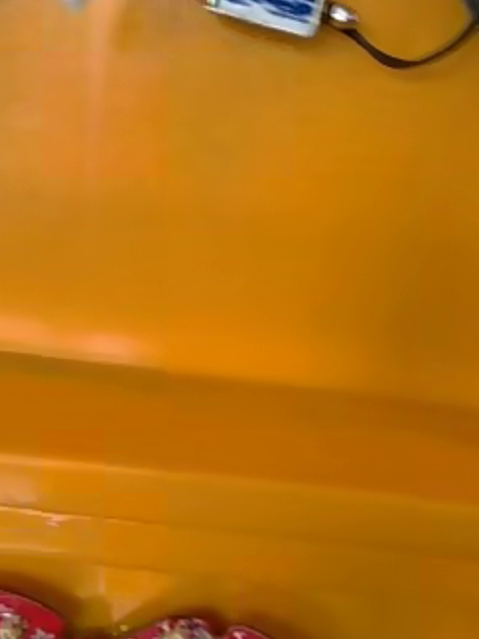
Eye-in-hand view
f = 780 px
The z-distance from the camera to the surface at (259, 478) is 7.5 inches.
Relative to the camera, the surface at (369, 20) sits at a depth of 9.0 inches.
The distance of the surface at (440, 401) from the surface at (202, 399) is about 3.1 inches.
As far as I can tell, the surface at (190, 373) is 9.9 inches from the camera.
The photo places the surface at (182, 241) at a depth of 9.6 inches.
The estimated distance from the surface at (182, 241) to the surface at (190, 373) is 1.7 inches.
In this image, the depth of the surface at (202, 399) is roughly 9.3 inches.
